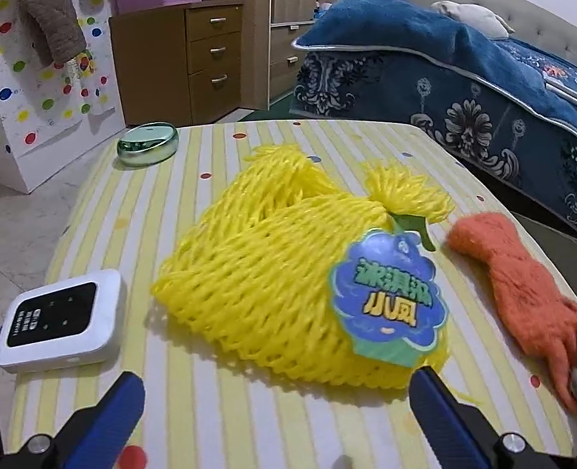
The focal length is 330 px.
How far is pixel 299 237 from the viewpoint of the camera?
0.17 m

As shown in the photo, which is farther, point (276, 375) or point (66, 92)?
point (66, 92)

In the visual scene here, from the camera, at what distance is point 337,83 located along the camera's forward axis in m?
0.57

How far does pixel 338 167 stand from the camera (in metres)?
0.33

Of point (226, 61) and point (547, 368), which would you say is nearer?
point (547, 368)

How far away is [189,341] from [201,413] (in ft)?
0.14

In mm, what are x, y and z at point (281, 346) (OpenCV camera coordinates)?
(-3, 52, 147)

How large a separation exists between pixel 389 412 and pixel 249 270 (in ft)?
0.33

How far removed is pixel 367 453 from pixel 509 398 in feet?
0.32

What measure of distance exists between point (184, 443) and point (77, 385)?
7.1cm

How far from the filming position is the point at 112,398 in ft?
0.27

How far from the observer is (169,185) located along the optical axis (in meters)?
0.29

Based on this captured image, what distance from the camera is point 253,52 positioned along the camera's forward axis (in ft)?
4.66

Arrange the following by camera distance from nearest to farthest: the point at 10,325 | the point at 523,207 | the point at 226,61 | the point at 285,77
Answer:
the point at 10,325, the point at 523,207, the point at 226,61, the point at 285,77

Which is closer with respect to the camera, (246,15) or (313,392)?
(313,392)

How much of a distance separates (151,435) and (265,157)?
182 mm

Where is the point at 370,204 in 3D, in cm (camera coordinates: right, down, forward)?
(4.6, -1.8, 18.2)

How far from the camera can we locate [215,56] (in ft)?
4.19

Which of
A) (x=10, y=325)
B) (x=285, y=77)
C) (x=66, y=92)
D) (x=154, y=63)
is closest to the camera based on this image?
(x=10, y=325)

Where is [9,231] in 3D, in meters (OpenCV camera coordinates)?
(-1.004, -0.060, 0.886)

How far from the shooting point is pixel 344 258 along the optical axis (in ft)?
0.52

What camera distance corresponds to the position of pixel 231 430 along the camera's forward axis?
0.13 meters

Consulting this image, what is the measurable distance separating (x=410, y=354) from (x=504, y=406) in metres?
0.08
